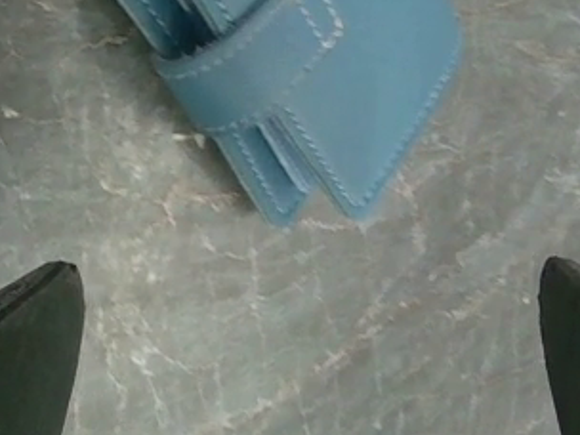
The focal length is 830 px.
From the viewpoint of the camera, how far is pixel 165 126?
185 millimetres

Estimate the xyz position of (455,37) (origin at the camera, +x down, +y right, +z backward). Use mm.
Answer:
(-48, 44, -217)

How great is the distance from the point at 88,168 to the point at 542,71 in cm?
18.6

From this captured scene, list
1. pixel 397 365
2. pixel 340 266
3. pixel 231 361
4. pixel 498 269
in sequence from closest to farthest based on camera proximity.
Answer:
pixel 231 361 → pixel 340 266 → pixel 397 365 → pixel 498 269

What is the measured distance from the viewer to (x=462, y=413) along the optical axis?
31.5 centimetres

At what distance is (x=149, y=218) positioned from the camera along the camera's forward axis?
0.189 metres

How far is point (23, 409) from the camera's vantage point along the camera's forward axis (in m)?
0.120

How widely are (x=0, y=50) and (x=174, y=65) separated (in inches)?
1.27

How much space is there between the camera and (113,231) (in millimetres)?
182

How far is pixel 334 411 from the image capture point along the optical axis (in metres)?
0.257

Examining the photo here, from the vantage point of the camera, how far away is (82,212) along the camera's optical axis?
6.92 inches

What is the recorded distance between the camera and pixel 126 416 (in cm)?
19.9

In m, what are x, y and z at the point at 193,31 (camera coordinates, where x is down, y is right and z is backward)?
(-0.038, -0.020, -0.169)

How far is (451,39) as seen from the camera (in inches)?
8.45

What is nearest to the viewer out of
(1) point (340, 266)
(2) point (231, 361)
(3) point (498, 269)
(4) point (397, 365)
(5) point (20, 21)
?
(5) point (20, 21)

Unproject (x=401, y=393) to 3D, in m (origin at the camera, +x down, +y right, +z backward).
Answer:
(0.060, 0.038, -0.282)

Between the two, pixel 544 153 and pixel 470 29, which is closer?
pixel 470 29

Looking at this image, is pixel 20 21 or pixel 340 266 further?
pixel 340 266

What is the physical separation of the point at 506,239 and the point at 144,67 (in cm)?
17.6

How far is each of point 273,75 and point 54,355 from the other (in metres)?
0.072

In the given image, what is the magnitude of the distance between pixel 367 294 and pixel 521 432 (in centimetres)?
14.6

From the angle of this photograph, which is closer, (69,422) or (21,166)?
(21,166)
